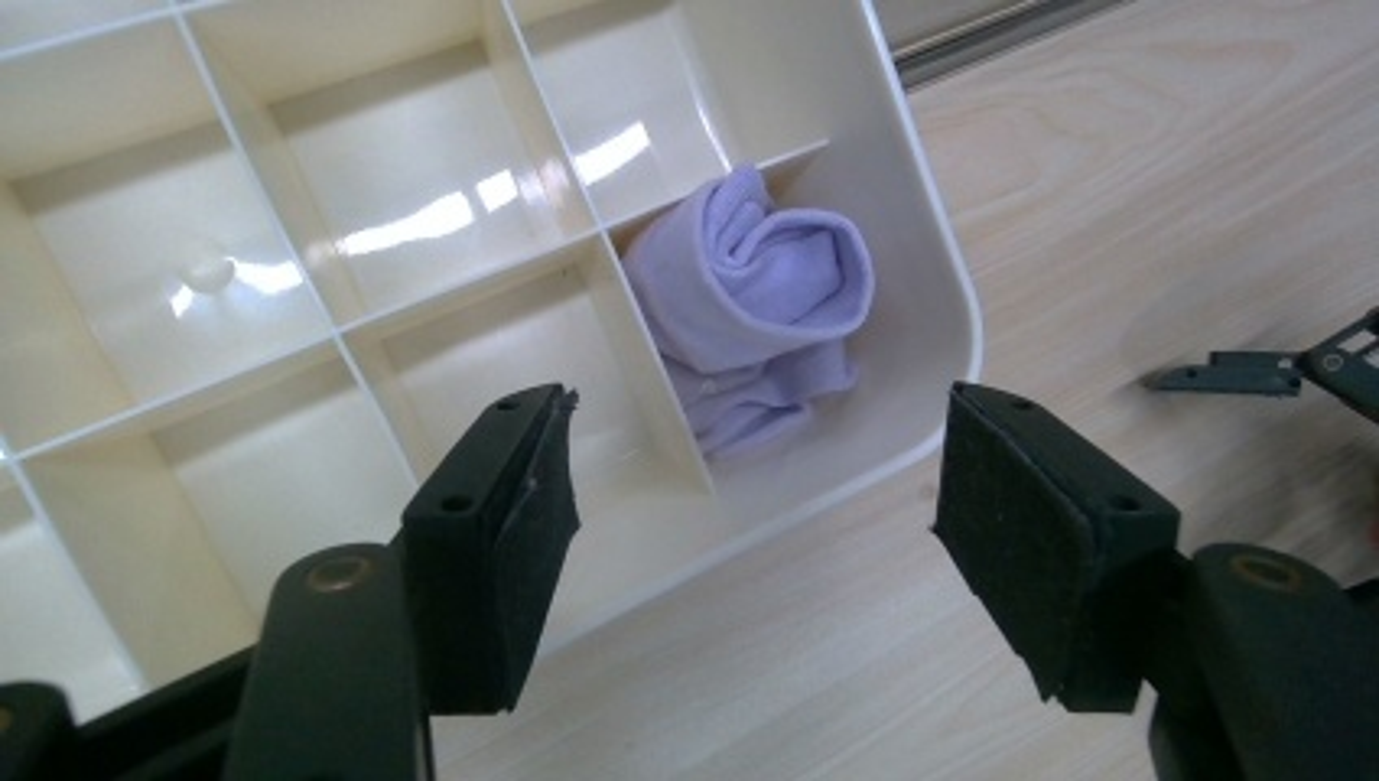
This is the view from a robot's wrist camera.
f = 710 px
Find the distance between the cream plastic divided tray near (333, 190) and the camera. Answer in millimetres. 179 millimetres
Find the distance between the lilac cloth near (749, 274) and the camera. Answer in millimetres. 151 millimetres
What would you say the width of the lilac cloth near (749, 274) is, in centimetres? 5.2 centimetres
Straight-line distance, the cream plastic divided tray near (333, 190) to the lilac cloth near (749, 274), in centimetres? 11.1 centimetres
